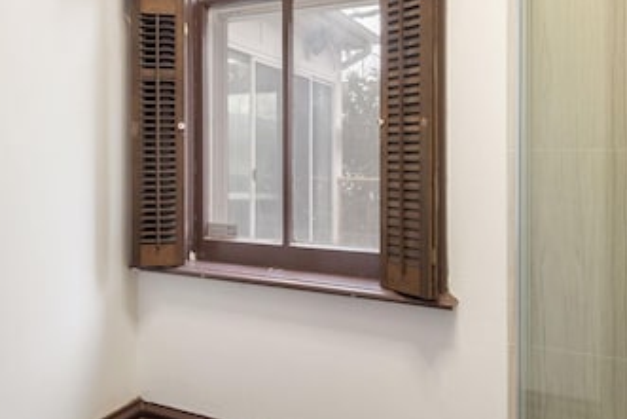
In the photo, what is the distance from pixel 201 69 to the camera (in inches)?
72.9

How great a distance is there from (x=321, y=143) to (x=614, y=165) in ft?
2.62

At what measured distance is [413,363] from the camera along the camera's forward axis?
157 centimetres

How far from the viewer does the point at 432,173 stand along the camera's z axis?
57.0 inches

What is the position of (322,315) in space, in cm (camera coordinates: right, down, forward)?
(2, 30, 167)

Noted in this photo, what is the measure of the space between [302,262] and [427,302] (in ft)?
1.45

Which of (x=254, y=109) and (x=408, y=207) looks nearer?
(x=408, y=207)

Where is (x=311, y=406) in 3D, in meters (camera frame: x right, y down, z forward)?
(-0.01, 0.57, 1.71)

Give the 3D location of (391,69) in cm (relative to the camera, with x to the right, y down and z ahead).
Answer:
(21, -38, 150)

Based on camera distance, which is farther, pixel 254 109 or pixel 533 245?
pixel 254 109

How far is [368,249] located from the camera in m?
1.70

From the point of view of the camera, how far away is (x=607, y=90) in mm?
1319

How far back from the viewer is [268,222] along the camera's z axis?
1.86 m

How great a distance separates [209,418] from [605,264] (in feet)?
4.08

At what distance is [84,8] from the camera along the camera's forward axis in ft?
5.28

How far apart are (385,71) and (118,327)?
119 cm

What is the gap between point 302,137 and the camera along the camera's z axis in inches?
70.1

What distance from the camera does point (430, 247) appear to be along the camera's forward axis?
4.78 feet

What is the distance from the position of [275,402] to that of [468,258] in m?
0.74

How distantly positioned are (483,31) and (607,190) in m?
0.47

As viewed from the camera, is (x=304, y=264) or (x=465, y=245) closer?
(x=465, y=245)
